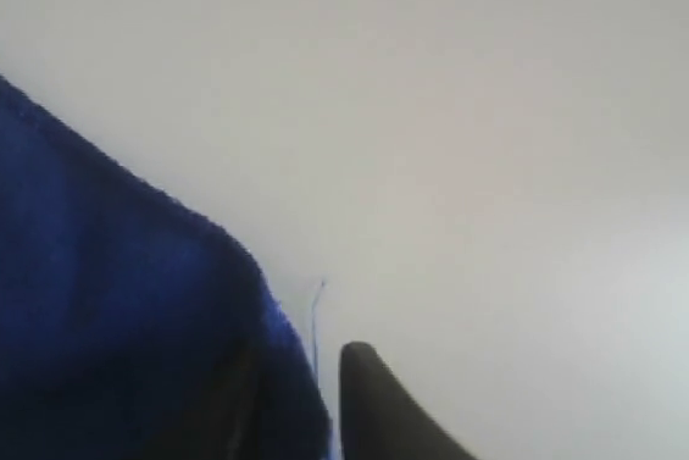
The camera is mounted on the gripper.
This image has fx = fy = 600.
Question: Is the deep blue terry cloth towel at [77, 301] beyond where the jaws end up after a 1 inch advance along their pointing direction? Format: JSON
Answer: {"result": false}

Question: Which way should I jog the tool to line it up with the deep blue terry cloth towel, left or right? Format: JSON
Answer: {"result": "left"}

